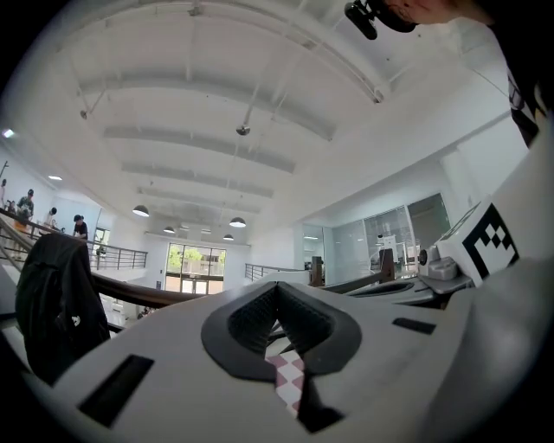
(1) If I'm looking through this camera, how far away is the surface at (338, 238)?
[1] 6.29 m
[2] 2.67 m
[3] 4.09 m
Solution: 3
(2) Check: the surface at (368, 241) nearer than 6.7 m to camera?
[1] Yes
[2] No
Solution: 1
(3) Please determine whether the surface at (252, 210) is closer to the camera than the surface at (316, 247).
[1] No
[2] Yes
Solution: 1
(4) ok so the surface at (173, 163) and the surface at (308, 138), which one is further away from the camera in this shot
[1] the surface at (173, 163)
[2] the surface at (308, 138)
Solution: 1
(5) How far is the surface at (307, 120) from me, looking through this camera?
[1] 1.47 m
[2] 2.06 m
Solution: 2
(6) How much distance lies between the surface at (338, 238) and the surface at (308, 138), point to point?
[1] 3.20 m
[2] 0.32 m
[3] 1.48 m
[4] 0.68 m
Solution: 1
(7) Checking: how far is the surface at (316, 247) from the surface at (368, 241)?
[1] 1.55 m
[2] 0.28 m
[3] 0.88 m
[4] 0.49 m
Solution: 1
